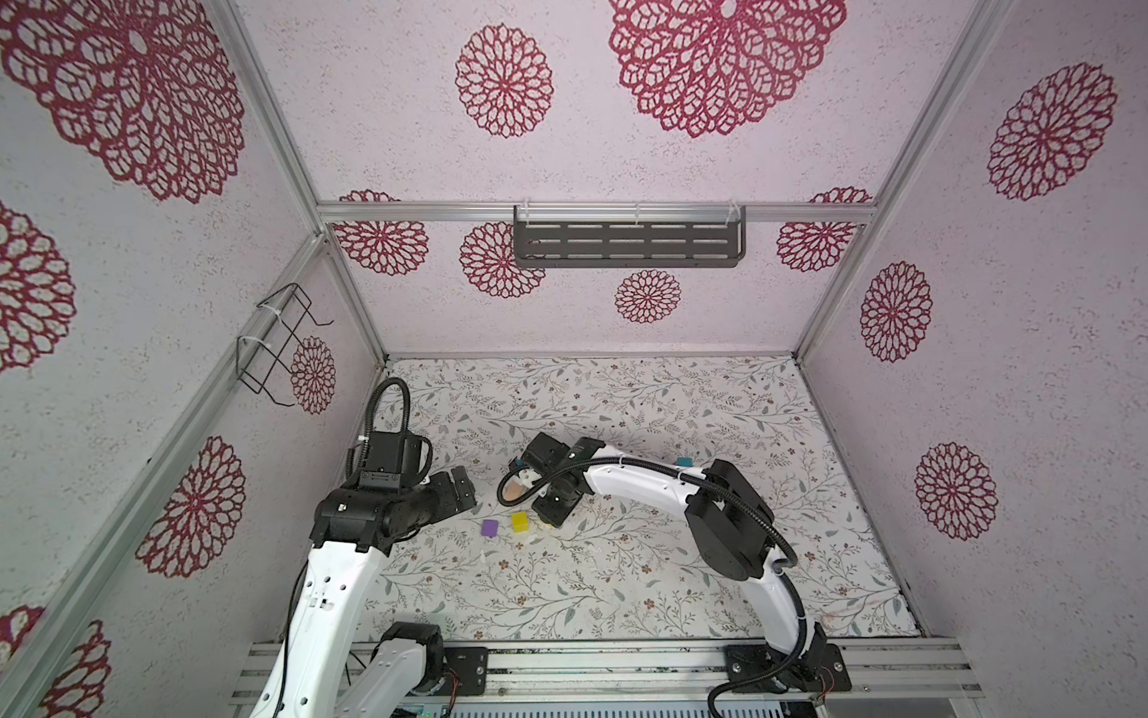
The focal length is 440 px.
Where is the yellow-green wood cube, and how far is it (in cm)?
(521, 523), 91.9 cm
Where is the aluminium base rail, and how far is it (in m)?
(482, 672), 0.747 m
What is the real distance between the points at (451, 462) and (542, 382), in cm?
31.6
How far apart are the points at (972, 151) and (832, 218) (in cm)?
24.7
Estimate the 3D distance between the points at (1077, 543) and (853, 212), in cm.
69.5
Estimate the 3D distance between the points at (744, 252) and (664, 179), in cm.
22.3
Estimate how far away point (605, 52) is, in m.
0.749
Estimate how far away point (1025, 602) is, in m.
0.672
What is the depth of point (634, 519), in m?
0.935
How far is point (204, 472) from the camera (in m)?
0.681
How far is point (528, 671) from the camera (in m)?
0.769
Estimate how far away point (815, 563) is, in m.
0.876
